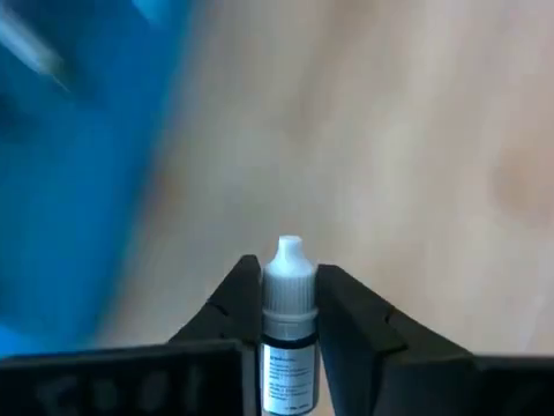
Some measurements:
- Work out how far the gripper fingertips are from the blue bin at (x=20, y=197).
- About 5.9 inches
